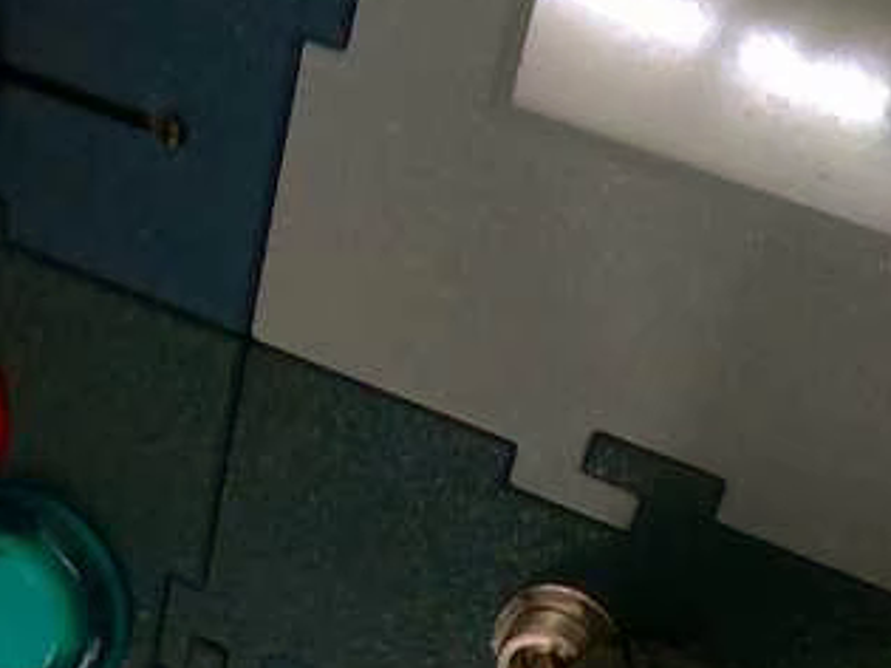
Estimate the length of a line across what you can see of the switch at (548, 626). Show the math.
True size ≈ 1.5 cm
Edges: (496, 666), (591, 595)
Size in the image = sqrt((591 - 496)^2 + (666 - 595)^2) = 119 px
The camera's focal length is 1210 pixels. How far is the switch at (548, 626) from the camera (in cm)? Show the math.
Depth = focal length * true size / size in the image = 1210 * 1.5 / 119 = 15.3 cm
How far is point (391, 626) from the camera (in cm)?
15.9
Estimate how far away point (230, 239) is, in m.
0.147
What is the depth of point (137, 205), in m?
0.149
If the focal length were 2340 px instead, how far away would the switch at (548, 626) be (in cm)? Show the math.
Depth = focal length * true size / size in the image = 2340 * 1.5 / 119 = 29.5 cm
